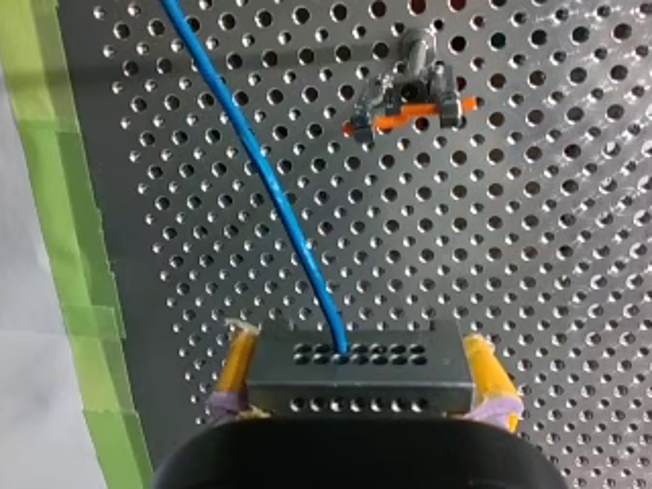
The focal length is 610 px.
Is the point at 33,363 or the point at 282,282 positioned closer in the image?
the point at 282,282

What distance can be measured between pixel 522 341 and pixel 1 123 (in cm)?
34.8

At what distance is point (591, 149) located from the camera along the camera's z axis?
0.327 meters

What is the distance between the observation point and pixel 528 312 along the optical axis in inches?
14.82

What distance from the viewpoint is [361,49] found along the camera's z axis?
1.072 feet

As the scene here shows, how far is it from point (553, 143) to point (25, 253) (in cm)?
34.0

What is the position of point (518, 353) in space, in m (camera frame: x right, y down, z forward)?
(0.123, 0.070, 0.386)

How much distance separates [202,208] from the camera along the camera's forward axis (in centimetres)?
38.0

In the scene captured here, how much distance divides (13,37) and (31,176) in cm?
8.2

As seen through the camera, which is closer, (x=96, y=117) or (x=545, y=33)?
(x=545, y=33)

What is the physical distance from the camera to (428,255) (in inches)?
14.66

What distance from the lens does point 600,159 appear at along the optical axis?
0.329m

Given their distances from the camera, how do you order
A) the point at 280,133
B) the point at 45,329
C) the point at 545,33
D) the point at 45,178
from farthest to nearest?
1. the point at 45,329
2. the point at 45,178
3. the point at 280,133
4. the point at 545,33

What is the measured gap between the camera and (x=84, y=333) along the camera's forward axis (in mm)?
437

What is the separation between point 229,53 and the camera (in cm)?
33.9

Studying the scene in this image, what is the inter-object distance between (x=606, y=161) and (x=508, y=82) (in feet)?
0.228

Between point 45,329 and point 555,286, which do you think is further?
point 45,329

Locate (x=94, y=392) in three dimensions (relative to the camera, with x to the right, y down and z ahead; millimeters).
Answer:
(-170, 109, 459)

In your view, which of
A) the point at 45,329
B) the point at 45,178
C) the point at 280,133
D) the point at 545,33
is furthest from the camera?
the point at 45,329

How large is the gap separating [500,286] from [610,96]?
4.82 inches

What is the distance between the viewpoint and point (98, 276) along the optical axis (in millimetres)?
414

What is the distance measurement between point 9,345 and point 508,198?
0.366 m

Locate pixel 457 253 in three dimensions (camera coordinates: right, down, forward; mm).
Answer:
(80, 6, 369)
